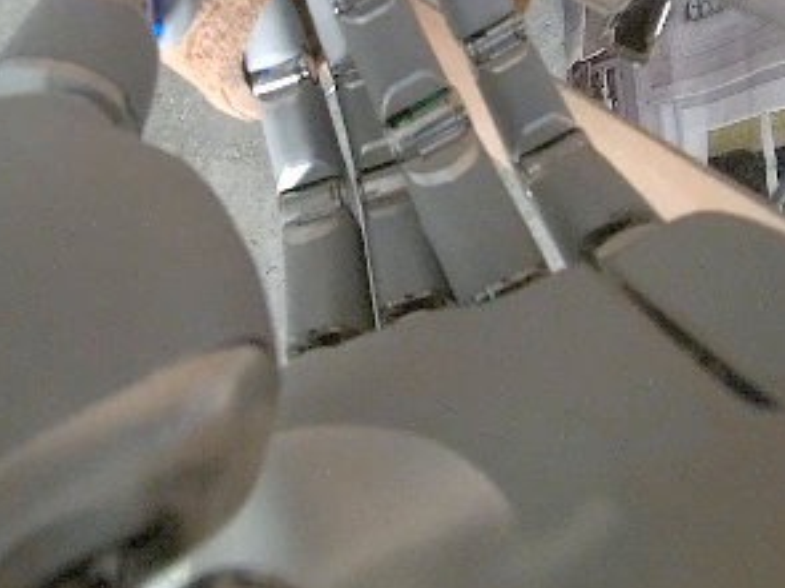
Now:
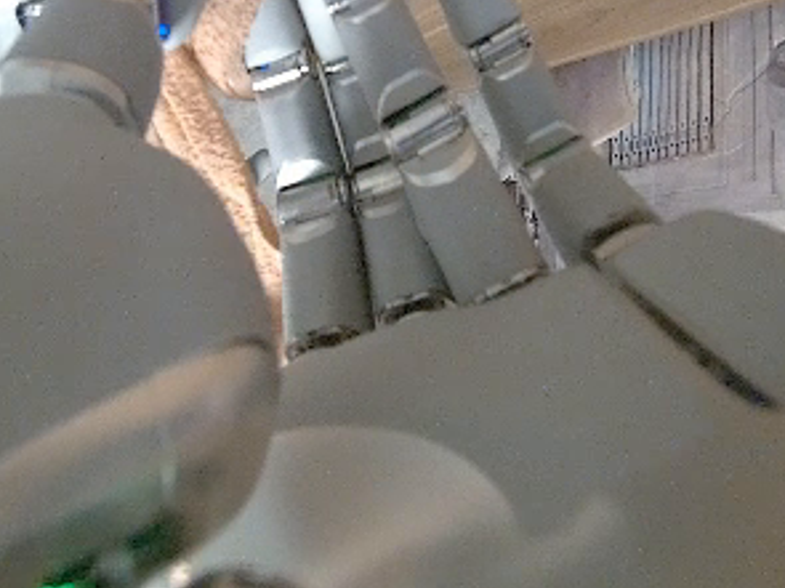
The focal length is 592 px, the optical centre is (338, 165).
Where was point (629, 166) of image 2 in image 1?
[709, 14]
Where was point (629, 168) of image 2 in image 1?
[708, 18]
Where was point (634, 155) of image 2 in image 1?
out of view
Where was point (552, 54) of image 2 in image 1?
out of view
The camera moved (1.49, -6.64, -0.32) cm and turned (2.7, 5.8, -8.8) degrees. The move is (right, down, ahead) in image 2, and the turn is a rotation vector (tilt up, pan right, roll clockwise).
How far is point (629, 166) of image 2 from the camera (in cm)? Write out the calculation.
Match in image 1: (709, 14)
Lens distortion: small, but non-square pixels can throw off triangulation
Depth by eye ≈ 71.5 cm
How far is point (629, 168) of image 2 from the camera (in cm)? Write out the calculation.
Match in image 1: (708, 18)
Lens distortion: small, but non-square pixels can throw off triangulation
Depth by eye ≈ 71.4 cm
